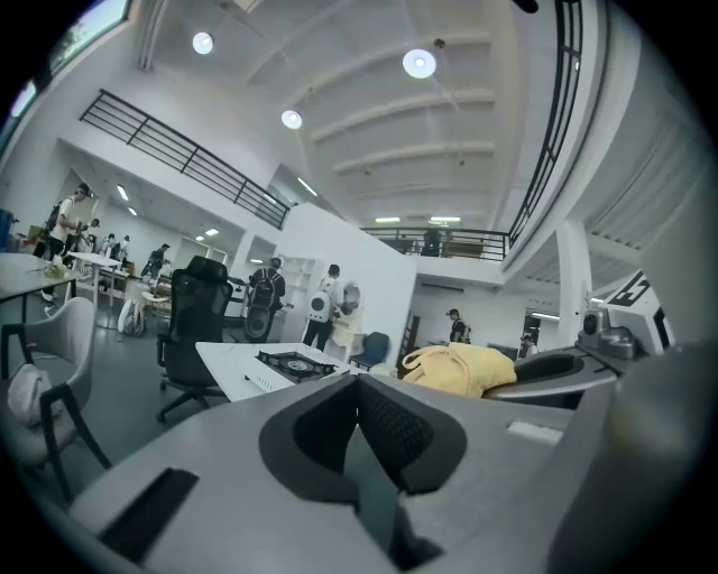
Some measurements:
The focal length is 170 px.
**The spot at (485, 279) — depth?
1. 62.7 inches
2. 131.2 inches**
2

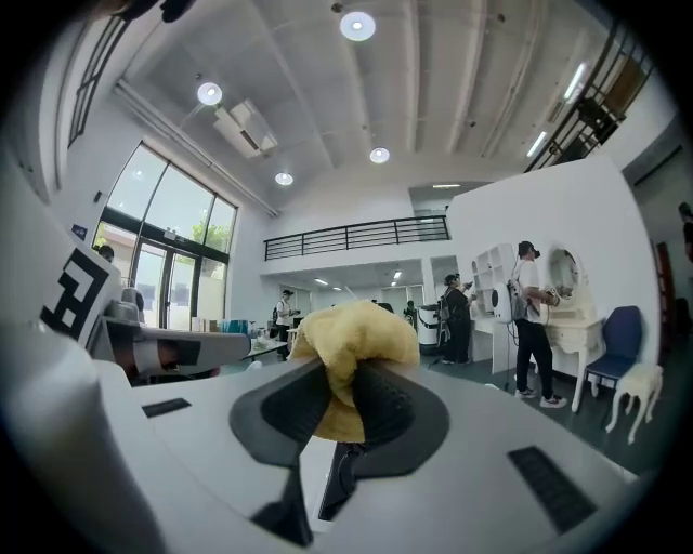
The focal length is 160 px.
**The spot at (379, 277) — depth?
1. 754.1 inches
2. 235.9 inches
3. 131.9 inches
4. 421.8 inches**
2

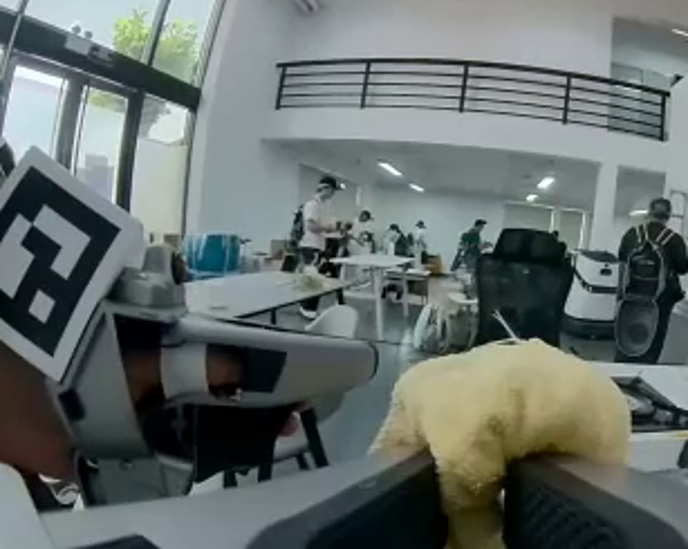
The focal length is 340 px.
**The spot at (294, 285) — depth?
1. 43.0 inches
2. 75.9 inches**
2

